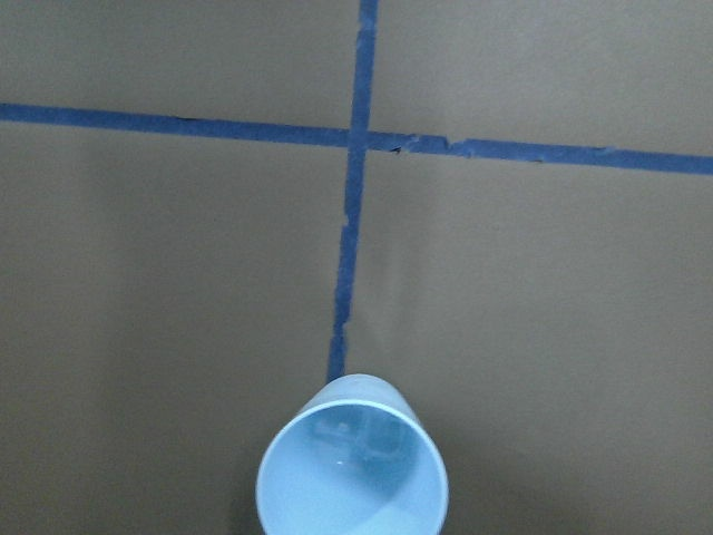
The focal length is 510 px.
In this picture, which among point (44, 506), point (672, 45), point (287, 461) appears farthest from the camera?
point (44, 506)

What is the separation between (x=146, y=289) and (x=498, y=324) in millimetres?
197

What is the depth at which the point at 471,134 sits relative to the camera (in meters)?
0.277

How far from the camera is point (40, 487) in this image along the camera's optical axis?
0.298m

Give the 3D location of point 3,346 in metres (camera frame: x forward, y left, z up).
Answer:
(0.295, 0.204, -0.046)

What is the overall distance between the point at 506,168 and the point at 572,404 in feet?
0.437

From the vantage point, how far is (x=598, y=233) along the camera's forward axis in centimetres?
27.7

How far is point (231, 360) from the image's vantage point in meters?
0.290

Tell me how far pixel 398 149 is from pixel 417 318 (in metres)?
0.092

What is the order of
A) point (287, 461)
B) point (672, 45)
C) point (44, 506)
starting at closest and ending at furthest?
point (287, 461) → point (672, 45) → point (44, 506)

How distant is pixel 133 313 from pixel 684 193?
308 mm

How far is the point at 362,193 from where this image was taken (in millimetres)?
282

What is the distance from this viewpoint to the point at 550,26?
0.272 meters

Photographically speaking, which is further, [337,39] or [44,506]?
[44,506]

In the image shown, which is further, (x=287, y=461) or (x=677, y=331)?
(x=677, y=331)

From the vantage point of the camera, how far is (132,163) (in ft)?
0.940

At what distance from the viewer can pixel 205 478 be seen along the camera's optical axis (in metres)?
0.293

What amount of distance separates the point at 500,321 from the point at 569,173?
88mm

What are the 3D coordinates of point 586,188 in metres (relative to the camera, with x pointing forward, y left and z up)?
(0.276, -0.122, 0.041)

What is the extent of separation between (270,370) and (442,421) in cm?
10.0

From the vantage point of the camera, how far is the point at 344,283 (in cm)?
28.5

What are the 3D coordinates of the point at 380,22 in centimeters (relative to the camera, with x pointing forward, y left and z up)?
(27.6, -1.2, 13.0)
